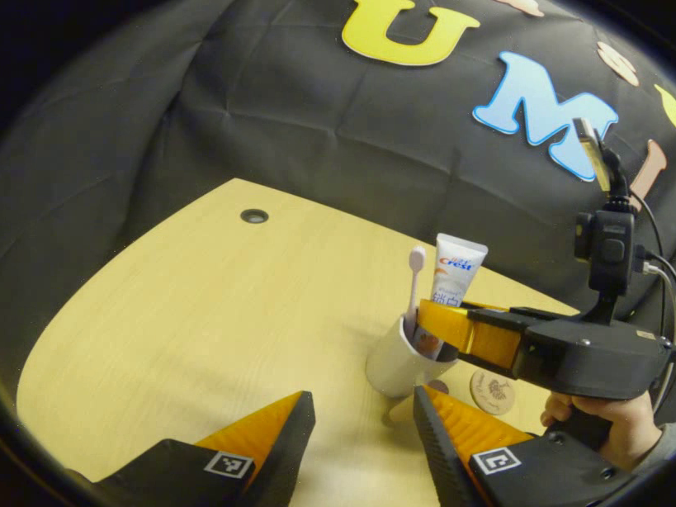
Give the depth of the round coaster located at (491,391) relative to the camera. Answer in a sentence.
Looking through the camera, the round coaster located at (491,391) is about 12.0 inches away.
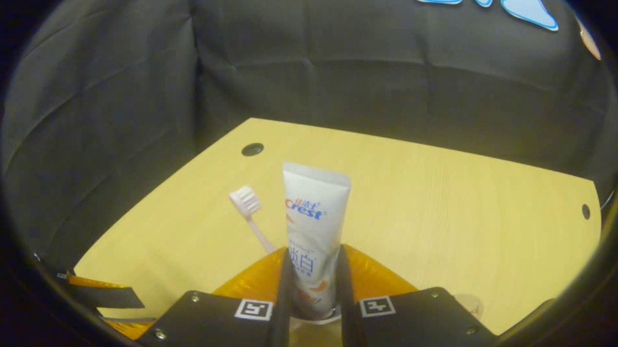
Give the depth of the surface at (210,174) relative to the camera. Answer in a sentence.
Looking through the camera, the surface at (210,174) is about 16.1 inches away.
